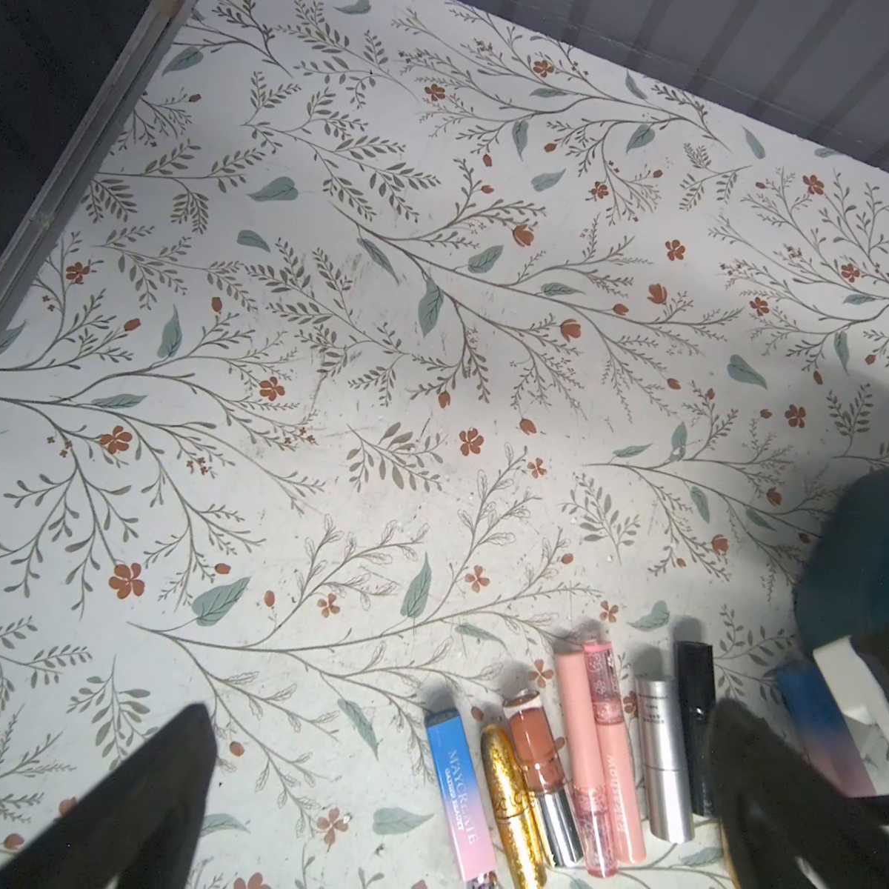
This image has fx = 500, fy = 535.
distance, fingertips to the gold glitter lipstick: 21 centimetres
